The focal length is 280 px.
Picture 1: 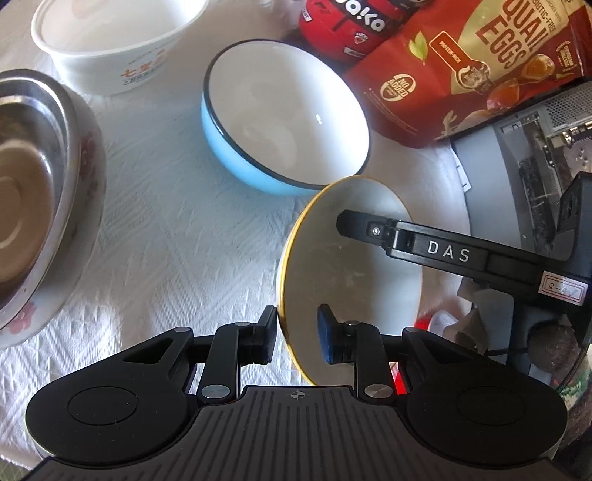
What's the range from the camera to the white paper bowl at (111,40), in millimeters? Approximately 170 millimeters.
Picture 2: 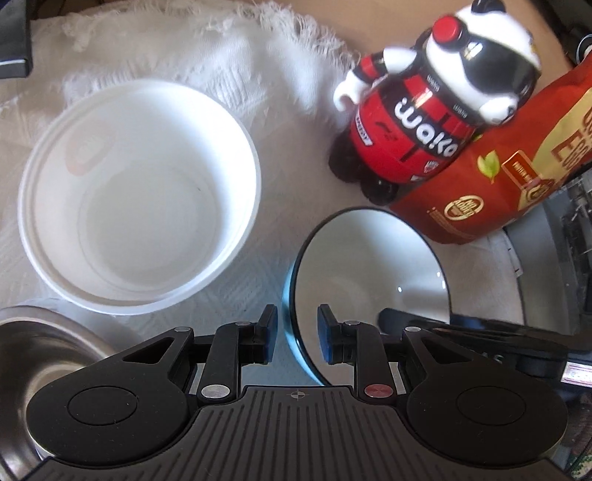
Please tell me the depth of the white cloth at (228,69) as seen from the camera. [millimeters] Approximately 208 millimeters.
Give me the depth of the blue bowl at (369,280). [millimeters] Approximately 220 millimeters.
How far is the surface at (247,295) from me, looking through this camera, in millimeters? Approximately 213 millimeters.
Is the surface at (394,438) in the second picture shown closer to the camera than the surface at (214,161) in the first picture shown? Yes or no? Yes.
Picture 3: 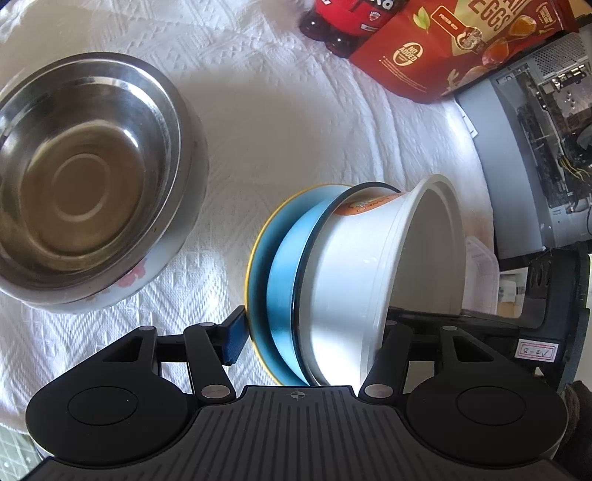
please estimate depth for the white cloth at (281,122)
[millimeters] Approximately 258 millimeters.
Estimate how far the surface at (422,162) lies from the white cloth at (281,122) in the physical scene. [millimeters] Approximately 223 millimeters.
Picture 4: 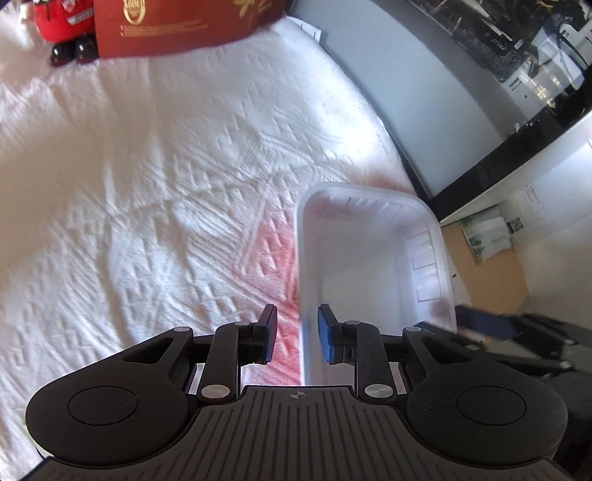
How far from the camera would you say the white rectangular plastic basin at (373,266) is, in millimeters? Approximately 189 millimeters.
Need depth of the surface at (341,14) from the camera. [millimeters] Approximately 223 millimeters.
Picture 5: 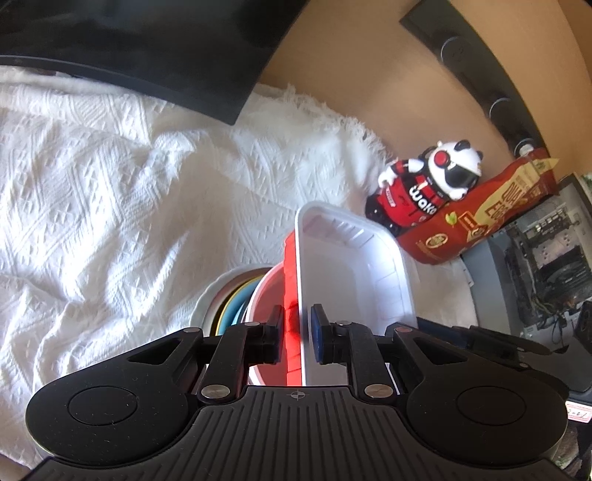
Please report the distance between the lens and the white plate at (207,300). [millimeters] Approximately 244 millimeters.
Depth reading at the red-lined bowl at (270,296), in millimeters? Approximately 185 millimeters.
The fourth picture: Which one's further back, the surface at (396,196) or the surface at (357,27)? The surface at (357,27).
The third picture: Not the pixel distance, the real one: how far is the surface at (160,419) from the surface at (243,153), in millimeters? Approximately 221 millimeters.
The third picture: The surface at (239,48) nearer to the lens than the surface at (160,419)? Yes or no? No.
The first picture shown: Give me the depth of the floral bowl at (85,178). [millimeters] Approximately 117 millimeters.
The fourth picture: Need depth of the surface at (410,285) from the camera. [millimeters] Approximately 182 millimeters.
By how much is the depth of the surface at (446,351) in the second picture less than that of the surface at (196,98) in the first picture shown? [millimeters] 141 millimeters.
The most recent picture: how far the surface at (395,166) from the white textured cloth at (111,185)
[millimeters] Approximately 420 millimeters.
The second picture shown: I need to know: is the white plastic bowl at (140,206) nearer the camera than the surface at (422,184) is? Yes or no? Yes.
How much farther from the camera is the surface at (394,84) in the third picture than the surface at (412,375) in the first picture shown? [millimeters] 274 millimeters.
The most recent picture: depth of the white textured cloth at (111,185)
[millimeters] Approximately 235 millimeters.
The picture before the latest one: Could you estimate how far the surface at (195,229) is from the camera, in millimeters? Approximately 179 millimeters.
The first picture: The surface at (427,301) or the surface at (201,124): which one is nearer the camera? The surface at (201,124).
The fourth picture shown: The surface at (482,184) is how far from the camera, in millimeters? Approximately 161 millimeters.
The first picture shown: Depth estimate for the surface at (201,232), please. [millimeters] Approximately 202 millimeters.
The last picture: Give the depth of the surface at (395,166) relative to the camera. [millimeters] Approximately 440 millimeters.
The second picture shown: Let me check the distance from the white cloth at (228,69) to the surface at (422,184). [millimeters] Approximately 218 millimeters.
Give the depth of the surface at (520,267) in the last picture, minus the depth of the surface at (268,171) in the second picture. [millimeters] 276 millimeters.
